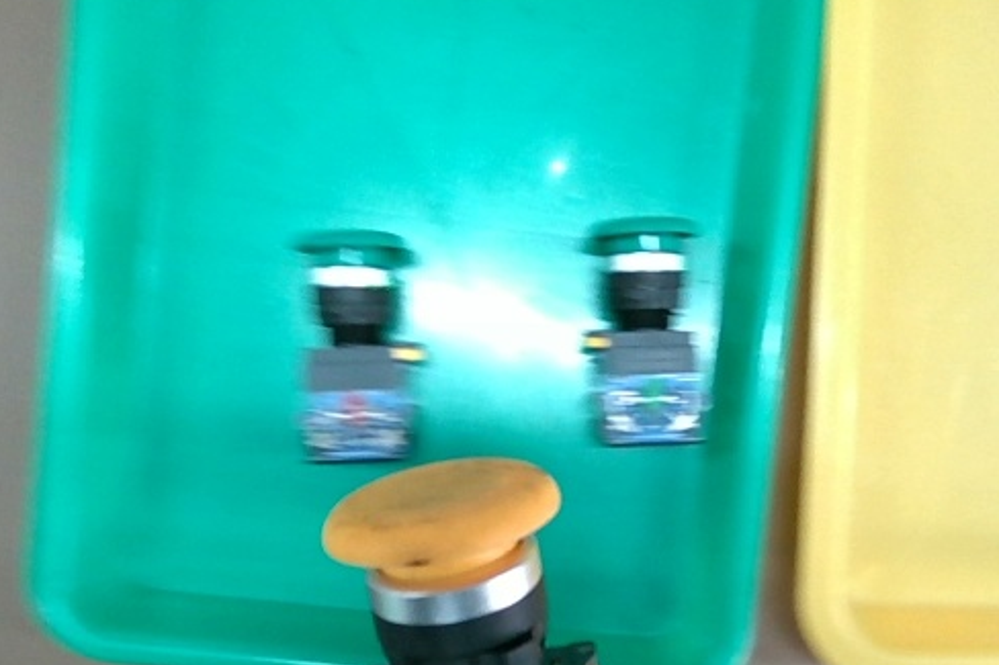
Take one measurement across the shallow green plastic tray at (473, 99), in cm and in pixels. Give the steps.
Real size ≈ 25.1 cm
Opposite edges: (52, 269), (789, 328)
Size in the image = √((789 - 52)² + (328 - 269)²) = 739 px
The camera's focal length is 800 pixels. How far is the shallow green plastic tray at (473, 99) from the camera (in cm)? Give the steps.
Depth = focal length × real size / size in the image = 800 × 25.1 / 739 = 27.2 cm
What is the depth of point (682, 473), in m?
0.301
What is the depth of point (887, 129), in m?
0.296
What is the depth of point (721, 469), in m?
0.290
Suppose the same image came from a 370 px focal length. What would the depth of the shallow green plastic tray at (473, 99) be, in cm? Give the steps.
Depth = focal length × real size / size in the image = 370 × 25.1 / 739 = 12.6 cm
